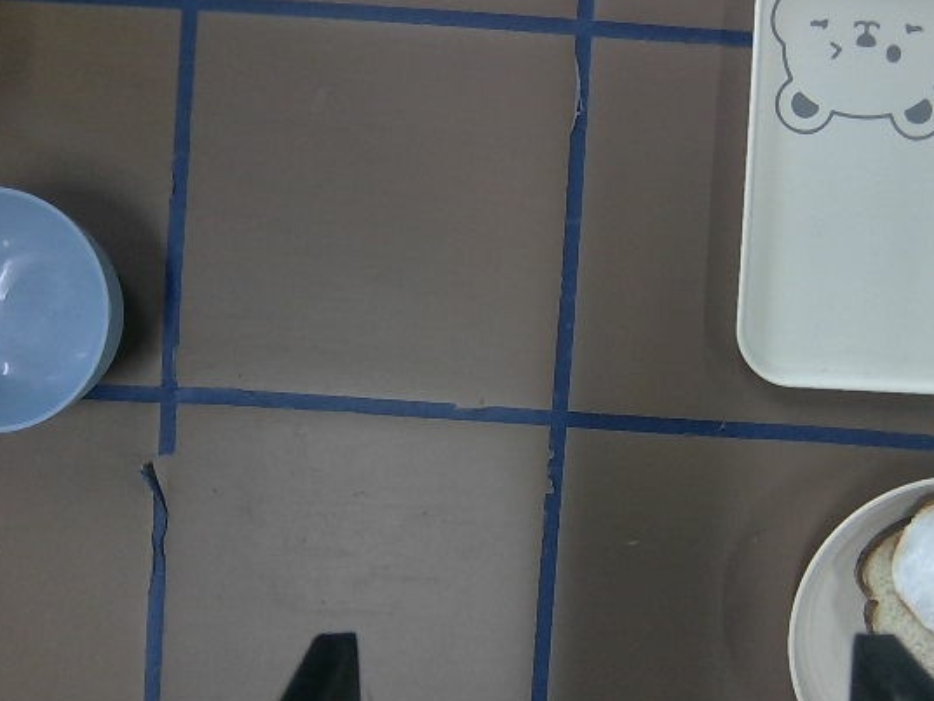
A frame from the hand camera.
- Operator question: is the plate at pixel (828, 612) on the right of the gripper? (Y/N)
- Y.
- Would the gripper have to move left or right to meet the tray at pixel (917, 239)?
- Right.
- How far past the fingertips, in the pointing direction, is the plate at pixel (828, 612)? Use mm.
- Approx. 324 mm.
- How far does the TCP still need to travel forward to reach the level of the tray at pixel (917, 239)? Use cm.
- Approx. 34.6 cm.
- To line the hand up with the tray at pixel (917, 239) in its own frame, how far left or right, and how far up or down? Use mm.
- Right: 222 mm, up: 98 mm.
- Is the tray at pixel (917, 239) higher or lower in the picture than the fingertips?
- Higher.
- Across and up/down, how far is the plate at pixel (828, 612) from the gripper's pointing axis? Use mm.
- Right: 167 mm, down: 131 mm.
